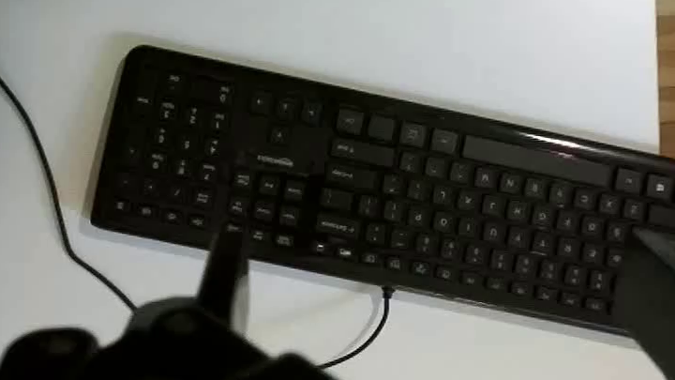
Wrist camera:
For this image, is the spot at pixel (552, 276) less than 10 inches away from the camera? Nope.
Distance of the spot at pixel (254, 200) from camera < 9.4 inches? Nope.
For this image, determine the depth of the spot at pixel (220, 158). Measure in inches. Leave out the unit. 19.6
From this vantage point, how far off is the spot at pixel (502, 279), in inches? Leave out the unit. 20.5
